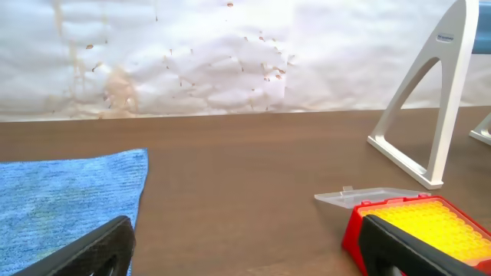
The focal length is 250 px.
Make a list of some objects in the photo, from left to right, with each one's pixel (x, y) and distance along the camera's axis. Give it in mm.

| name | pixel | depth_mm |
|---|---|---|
| blue cloth | [46, 206] | 326 |
| white plastic stand | [451, 42] | 361 |

